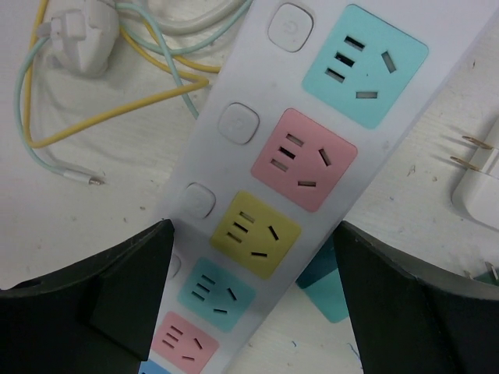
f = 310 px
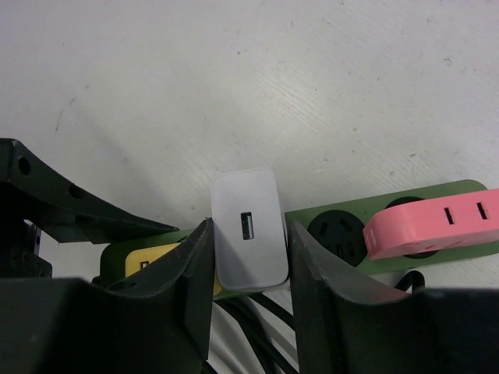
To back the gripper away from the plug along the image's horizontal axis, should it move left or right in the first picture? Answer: Left
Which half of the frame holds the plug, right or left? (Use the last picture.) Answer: Right
